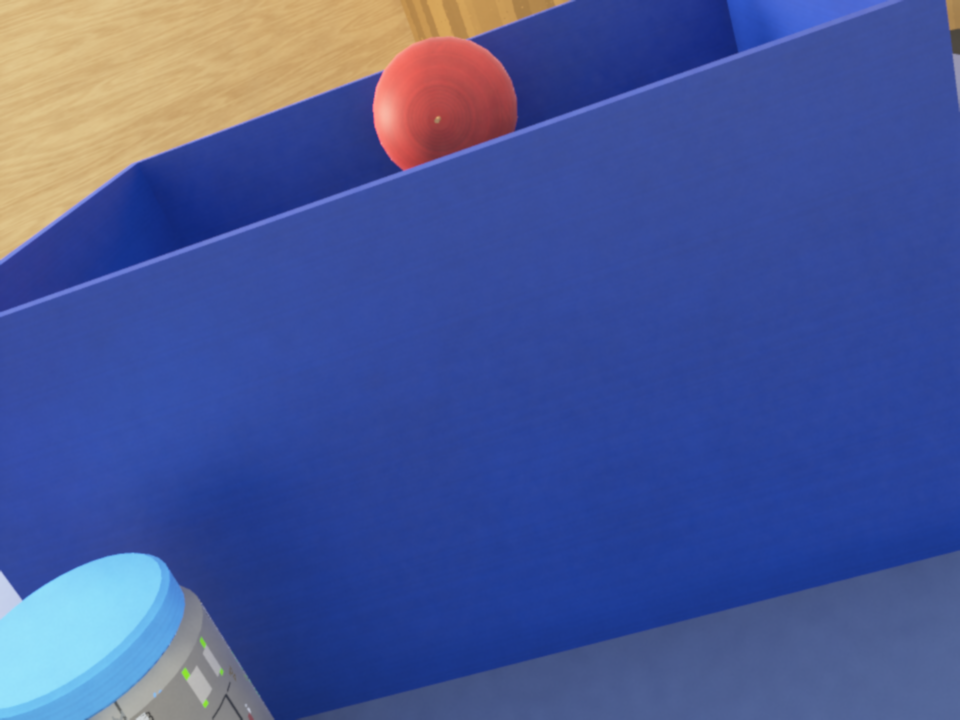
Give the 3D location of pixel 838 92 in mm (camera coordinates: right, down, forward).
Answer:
(115, -86, 297)

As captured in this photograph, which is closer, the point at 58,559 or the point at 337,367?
the point at 337,367

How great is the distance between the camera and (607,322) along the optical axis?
334 mm

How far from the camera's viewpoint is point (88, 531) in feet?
1.243

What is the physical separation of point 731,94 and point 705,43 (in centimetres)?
29.9

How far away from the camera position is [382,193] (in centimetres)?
31.4

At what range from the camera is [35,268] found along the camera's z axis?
465mm

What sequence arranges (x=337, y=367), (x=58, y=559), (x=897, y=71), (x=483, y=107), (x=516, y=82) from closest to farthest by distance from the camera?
(x=897, y=71), (x=337, y=367), (x=58, y=559), (x=483, y=107), (x=516, y=82)

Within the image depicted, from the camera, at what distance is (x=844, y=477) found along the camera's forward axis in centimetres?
36.3

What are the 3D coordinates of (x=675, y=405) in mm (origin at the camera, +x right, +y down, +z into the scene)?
(74, 17, 349)

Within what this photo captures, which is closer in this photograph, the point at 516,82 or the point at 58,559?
the point at 58,559

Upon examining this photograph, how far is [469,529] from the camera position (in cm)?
37.6

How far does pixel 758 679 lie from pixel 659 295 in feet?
0.508

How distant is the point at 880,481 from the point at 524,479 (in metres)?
0.140

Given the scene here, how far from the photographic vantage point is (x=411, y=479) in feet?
1.200

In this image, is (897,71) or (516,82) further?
(516,82)

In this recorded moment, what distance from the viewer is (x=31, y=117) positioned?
3.415 metres

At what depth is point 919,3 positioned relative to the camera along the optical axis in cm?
28.5

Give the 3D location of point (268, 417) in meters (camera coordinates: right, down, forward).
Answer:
(-0.081, 0.022, 0.354)

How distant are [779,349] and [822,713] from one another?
0.132 meters

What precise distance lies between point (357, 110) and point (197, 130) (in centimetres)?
362.1

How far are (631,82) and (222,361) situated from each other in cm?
35.1

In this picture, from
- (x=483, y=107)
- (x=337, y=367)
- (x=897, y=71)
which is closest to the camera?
(x=897, y=71)
